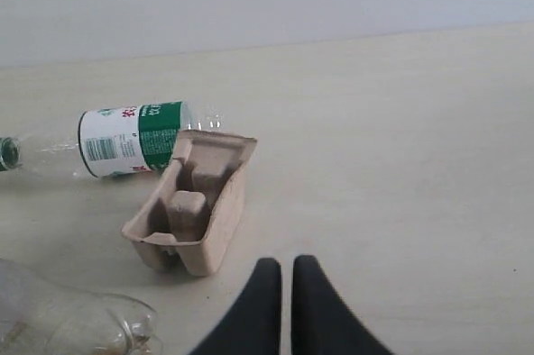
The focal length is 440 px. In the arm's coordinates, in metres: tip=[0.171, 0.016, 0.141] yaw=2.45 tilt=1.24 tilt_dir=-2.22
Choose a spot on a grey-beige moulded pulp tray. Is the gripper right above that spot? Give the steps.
Grey-beige moulded pulp tray: at (195, 203)
Spot straight below the gripper: below the picture
Gap right in the picture ≈ -0.078 m
Gap up in the picture ≈ 0.164 m
Picture right, in the arm's axes = (cos(yaw), sin(yaw)) = (cos(2.45), sin(2.45)) = (-0.770, 0.638)
Picture up, in the arm's axes = (-sin(yaw), cos(yaw)) = (-0.638, -0.770)
Move = gap right * picture right + gap up * picture up = -0.078 * (-0.770, 0.638) + 0.164 * (-0.638, -0.770) = (-0.045, -0.176) m
Target = tip + move = (0.171, 0.016) + (-0.045, -0.176) = (0.126, -0.160) m
Length of the move = sqrt((-0.045)^2 + (-0.176)^2) = 0.182 m
Lined up (within 0.02 m)? 0.182 >= 0.02, so no
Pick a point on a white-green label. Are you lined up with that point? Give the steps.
White-green label: at (126, 139)
Spot straight below the gripper: below the picture
Gap right in the picture ≈ -0.155 m
Gap up in the picture ≈ 0.255 m
Picture right, in the arm's axes = (cos(yaw), sin(yaw)) = (cos(2.45), sin(2.45)) = (-0.770, 0.638)
Picture up, in the arm's axes = (-sin(yaw), cos(yaw)) = (-0.638, -0.770)
Move = gap right * picture right + gap up * picture up = -0.155 * (-0.770, 0.638) + 0.255 * (-0.638, -0.770) = (-0.043, -0.295) m
Target = tip + move = (0.171, 0.016) + (-0.043, -0.295) = (0.128, -0.279) m
Length of the move = sqrt((-0.043)^2 + (-0.295)^2) = 0.298 m
Lined up (within 0.02 m)? 0.298 >= 0.02, so no
